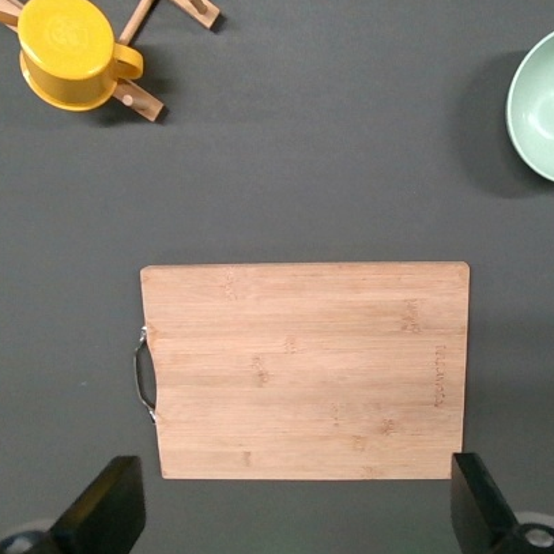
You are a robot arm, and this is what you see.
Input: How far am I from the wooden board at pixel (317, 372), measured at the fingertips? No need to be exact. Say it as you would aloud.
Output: fifteen inches
